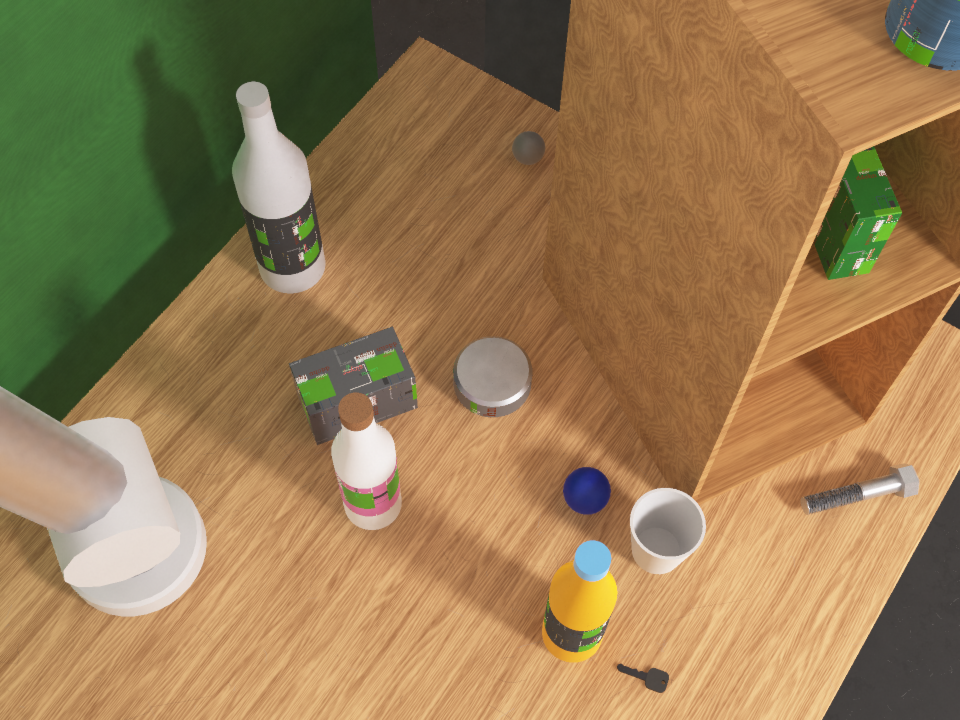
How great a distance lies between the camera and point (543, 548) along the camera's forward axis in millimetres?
1274

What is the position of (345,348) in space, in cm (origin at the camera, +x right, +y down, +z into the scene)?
(-14.0, -1.2, 129.4)

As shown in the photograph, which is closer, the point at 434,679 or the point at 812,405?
the point at 434,679

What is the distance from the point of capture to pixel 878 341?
1.243 m

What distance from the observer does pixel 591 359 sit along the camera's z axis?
137.6 centimetres

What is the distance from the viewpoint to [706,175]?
93.2 centimetres

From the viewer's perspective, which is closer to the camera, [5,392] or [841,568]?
[5,392]

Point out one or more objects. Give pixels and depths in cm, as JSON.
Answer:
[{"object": "cup", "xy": [665, 529], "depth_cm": 128.0}, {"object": "ball", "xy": [528, 148], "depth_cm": 146.4}]

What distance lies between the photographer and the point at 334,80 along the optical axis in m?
1.642

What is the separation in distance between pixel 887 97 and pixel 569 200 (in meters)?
0.493

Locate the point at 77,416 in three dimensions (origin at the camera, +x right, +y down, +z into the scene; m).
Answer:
(-0.433, 0.061, 1.338)

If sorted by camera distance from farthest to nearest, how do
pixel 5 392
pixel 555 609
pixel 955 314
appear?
1. pixel 955 314
2. pixel 555 609
3. pixel 5 392

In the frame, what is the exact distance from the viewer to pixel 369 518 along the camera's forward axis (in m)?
1.252

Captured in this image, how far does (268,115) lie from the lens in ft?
3.866

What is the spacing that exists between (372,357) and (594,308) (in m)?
0.236

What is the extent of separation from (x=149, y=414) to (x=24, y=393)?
0.569 feet

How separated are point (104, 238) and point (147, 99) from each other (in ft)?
0.553

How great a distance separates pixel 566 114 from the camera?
114.7 cm
